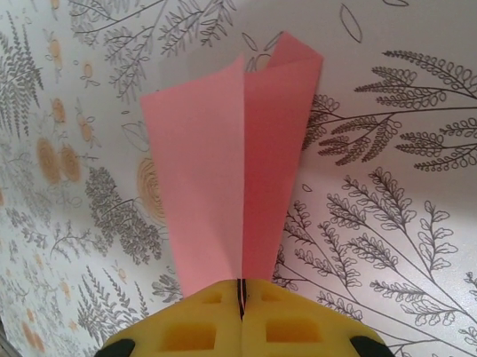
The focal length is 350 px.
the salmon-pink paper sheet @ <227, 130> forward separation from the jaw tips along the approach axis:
2.3in
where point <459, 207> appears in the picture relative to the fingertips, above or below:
Above
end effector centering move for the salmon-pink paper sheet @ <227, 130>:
Left 0.2in; up 1.1in
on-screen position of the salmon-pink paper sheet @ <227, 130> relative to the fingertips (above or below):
Above
